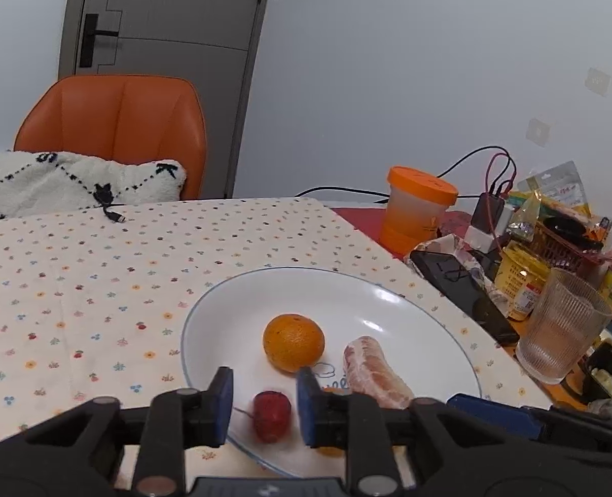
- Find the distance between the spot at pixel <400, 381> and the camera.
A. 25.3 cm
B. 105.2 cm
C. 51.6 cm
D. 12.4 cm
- A
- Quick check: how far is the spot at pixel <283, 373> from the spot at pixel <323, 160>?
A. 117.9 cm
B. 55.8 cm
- A
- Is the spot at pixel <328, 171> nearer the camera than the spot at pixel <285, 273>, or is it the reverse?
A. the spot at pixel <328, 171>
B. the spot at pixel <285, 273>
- B
